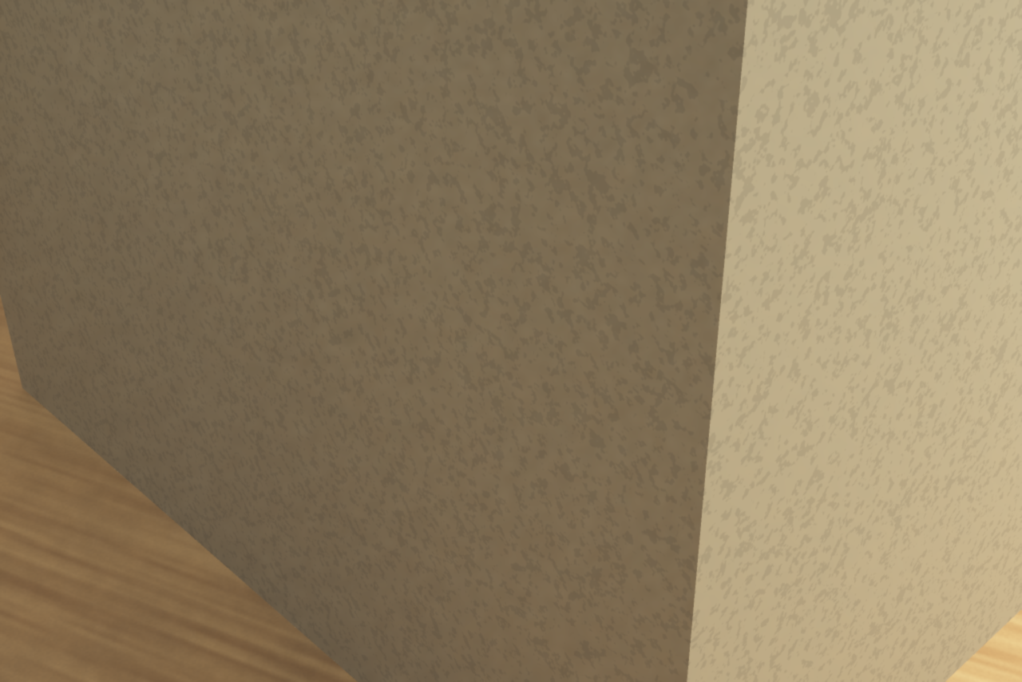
Operator: The spot at pixel (8, 374) to the spot at pixel (545, 124), how far (centimeters)? Leave out the unit.
Robot: 28
Operator: Depth of the spot at pixel (338, 394) from the viewer (centimeters)? Leave out the unit.
Robot: 27
Operator: Measured from the camera, is the spot at pixel (481, 27) farther than the spot at pixel (229, 521)?
Robot: No.
Operator: Give the depth of the spot at pixel (8, 374) relative to the camera. I need it in centimeters. Leave out the unit.
Robot: 42
Operator: Compare the spot at pixel (545, 124) with the spot at pixel (481, 315): which one is closer to the camera?
Robot: spot at pixel (545, 124)
Operator: Can you measure the spot at pixel (229, 521) to the spot at pixel (481, 27) (centimeters)? Leave out the unit.
Robot: 18
Operator: what depth is the spot at pixel (696, 239) at
I need it in centimeters. Leave out the unit.
Robot: 18
Operator: Compute the norm of the vector from the spot at pixel (481, 315) to the spot at pixel (696, 239). I need it in centimeters. Leave out the unit.
Robot: 5
